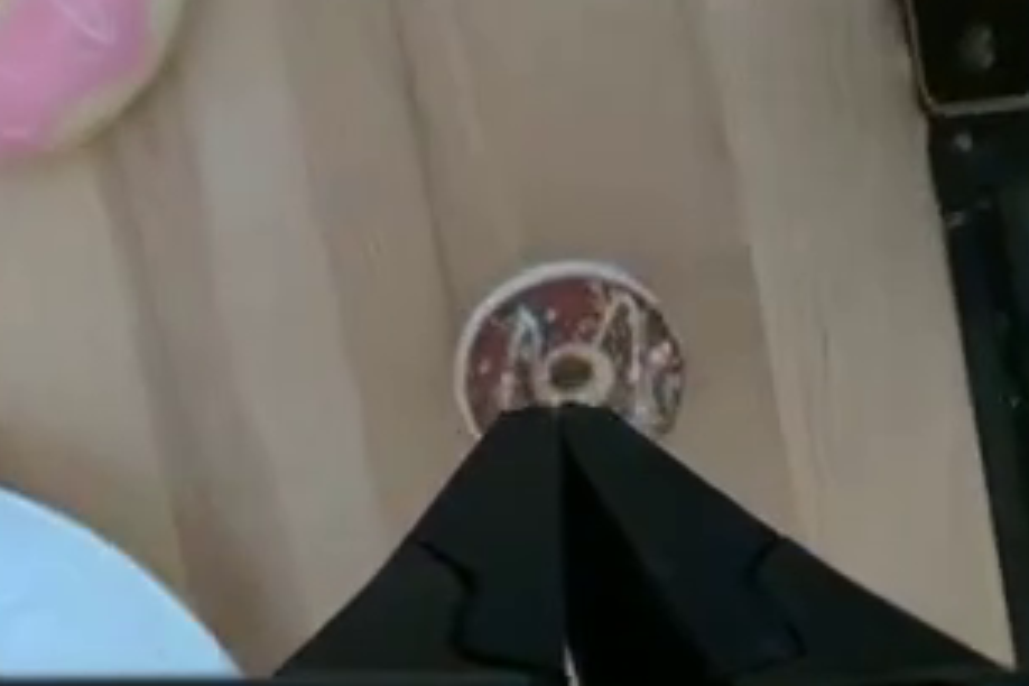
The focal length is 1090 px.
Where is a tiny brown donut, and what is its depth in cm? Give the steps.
Location: (569, 351)
Edges: (459, 345), (681, 353)
Apparent size = sqrt((681 - 459)**2 + (353 - 345)**2) = 222 px
True size ~ 4.8 cm
Depth = focal length * true size / apparent size = 1090 * 4.8 / 222 = 23.6 cm
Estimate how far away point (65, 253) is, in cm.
24.7
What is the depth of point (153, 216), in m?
0.248
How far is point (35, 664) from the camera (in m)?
0.242
